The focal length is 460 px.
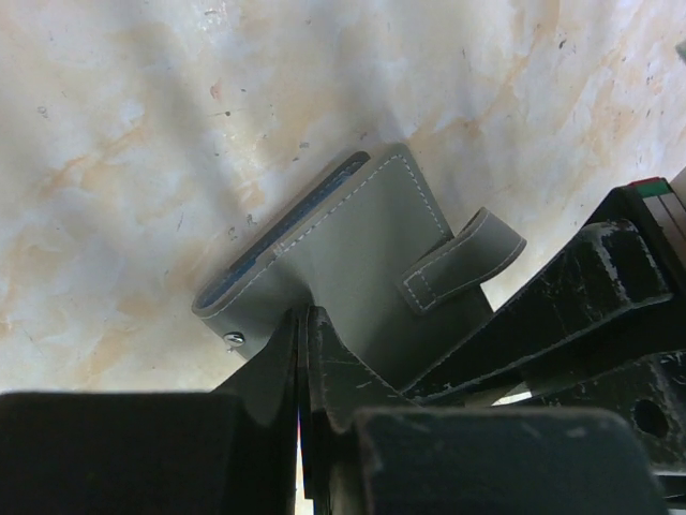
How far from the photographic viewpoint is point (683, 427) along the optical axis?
0.315ft

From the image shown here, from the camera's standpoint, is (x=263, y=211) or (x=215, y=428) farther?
(x=263, y=211)

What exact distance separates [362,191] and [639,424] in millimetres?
91

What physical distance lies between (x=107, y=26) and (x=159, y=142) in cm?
2.9

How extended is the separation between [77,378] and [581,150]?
228 mm

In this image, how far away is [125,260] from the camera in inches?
4.89

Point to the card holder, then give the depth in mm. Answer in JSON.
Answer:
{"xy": [370, 253], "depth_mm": 155}

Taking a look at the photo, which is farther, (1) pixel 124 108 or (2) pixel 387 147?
(2) pixel 387 147

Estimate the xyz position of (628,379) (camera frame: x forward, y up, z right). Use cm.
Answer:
(10.5, -2.6, 6.2)

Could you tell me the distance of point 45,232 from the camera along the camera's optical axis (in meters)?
0.111

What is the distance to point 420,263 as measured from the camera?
16.4 cm

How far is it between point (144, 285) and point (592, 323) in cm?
11.8

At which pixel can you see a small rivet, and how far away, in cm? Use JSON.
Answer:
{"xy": [236, 340], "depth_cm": 14.6}

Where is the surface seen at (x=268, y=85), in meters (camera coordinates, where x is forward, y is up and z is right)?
(0.130, 0.049, -0.021)

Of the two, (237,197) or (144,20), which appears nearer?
(144,20)

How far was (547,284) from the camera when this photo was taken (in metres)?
0.125

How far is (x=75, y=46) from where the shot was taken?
101 millimetres

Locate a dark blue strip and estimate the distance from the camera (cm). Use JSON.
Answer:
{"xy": [277, 233], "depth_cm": 14.6}

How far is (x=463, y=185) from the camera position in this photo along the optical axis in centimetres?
18.8

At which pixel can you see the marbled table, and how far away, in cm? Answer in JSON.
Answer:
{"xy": [38, 162], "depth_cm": 10.5}

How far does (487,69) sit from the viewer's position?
6.83 inches
